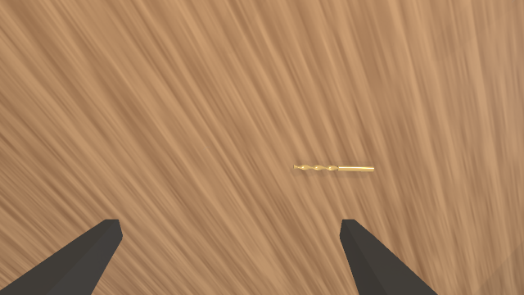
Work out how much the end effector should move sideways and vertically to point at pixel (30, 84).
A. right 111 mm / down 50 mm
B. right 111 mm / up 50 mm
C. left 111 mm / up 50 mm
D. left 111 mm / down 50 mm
C.
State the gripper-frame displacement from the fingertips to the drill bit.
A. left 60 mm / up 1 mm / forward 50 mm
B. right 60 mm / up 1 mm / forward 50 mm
B.
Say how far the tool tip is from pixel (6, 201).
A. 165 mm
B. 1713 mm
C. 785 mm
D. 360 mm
A.
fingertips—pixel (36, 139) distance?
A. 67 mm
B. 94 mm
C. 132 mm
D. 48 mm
C.
